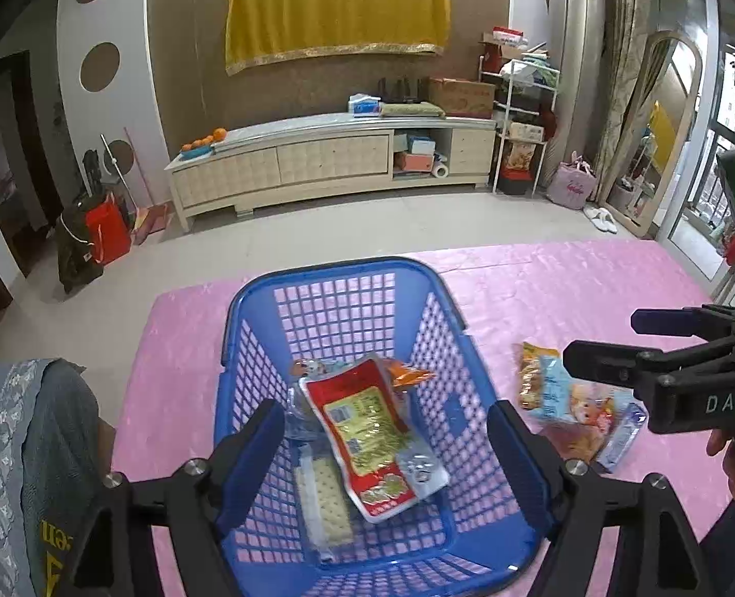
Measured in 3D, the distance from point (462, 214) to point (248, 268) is 1.03 meters.
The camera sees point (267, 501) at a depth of 0.19 meters.
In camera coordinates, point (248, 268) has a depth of 1.23 meters.
